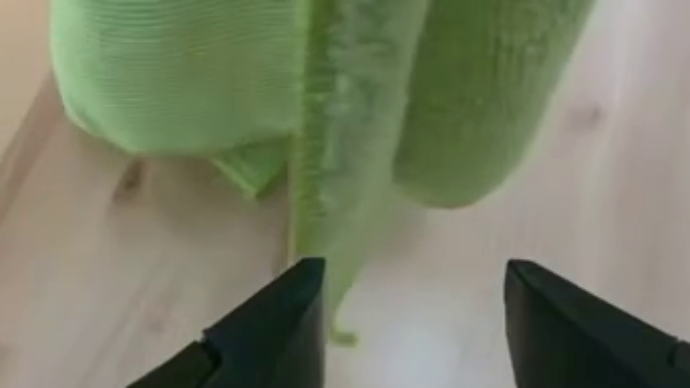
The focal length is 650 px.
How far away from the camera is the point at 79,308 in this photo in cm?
22.7

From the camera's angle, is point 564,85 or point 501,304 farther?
point 564,85

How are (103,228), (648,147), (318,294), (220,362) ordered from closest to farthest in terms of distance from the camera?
(220,362), (318,294), (103,228), (648,147)

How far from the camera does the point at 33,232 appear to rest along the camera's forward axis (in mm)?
234

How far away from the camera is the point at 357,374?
226 millimetres

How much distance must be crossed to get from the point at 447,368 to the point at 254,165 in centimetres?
9.9

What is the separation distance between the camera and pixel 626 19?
0.279 meters

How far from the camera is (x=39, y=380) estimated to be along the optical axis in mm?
219

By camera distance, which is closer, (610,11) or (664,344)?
(664,344)

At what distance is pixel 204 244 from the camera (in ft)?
0.778

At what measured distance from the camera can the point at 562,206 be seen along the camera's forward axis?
0.820 ft

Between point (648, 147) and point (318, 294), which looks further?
point (648, 147)

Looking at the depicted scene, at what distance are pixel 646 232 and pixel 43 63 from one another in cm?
24.4

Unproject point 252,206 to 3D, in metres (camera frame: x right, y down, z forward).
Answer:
(-0.034, 0.004, 0.242)

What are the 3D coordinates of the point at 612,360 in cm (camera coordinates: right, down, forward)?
(2.9, 1.8, 6.9)

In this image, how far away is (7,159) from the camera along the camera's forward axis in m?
0.242

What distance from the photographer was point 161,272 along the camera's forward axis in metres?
0.233

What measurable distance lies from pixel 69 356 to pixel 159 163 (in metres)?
0.074

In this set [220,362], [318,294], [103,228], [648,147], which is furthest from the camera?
[648,147]

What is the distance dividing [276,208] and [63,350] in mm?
87

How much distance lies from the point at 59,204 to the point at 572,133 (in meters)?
0.198

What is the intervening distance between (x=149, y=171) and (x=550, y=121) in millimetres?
158

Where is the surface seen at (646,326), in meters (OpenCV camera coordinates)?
(0.035, 0.016, 0.076)
